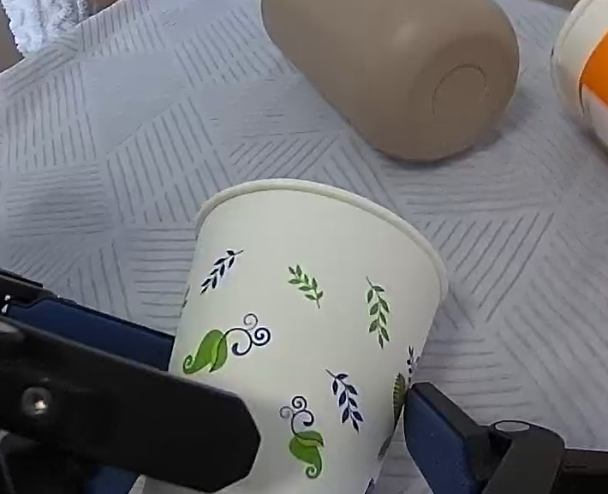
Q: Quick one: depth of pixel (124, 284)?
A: Around 9.5 inches
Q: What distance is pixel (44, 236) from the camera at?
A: Around 10.6 inches
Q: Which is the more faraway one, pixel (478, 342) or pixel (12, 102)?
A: Pixel (12, 102)
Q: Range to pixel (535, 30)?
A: Around 12.5 inches
